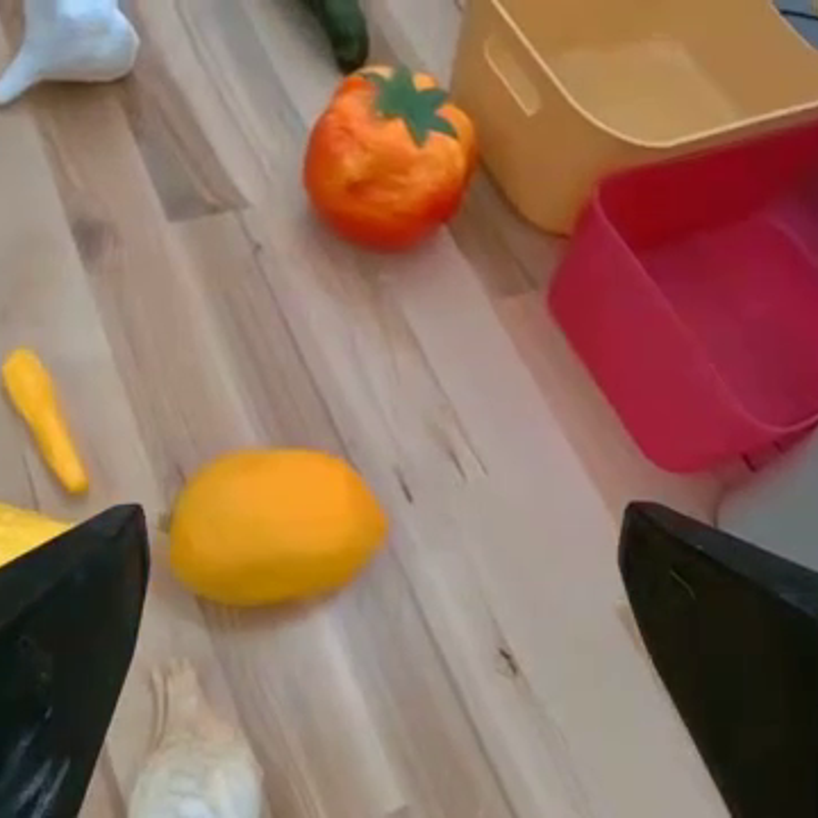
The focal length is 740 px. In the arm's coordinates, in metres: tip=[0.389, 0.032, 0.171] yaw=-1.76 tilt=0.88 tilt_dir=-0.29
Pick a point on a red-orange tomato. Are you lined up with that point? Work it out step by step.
Red-orange tomato: at (389, 146)
Where the gripper would land if lowered straight down: (283, 705)
Offset right in the image ≈ 0.032 m
Offset up in the image ≈ 0.210 m
Image right, in the arm's axes = (cos(yaw), sin(yaw)) = (cos(-1.76), sin(-1.76)) = (-0.188, -0.982)
Image up, in the arm's axes = (-sin(yaw), cos(yaw)) = (0.982, -0.188)
Move = offset right * image right + offset up * image up = 0.032 * (-0.188, -0.982) + 0.210 * (0.982, -0.188) = (0.200, -0.071) m
New position = tip + move = (0.389, 0.032) + (0.200, -0.071) = (0.589, -0.039) m
Distance to move = sqrt(0.200^2 + (-0.071)^2) = 0.212 m
Lined up (within 0.02 m)? 0.212 >= 0.02, so no
